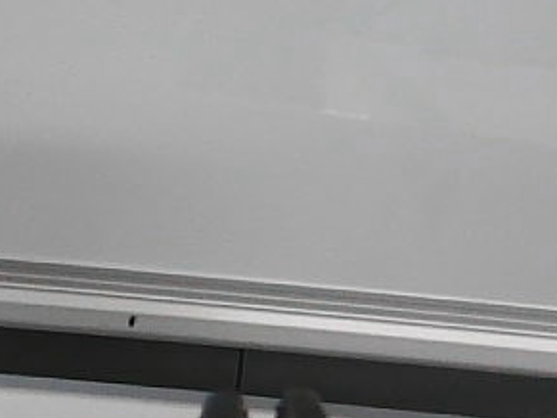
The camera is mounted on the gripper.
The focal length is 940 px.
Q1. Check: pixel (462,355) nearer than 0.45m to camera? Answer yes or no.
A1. yes

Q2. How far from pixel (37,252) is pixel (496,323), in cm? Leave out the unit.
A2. 11.1

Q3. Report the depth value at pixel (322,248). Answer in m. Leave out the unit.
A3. 0.226

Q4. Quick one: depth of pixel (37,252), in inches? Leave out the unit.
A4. 8.8

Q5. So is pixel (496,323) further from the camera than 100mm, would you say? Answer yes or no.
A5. yes

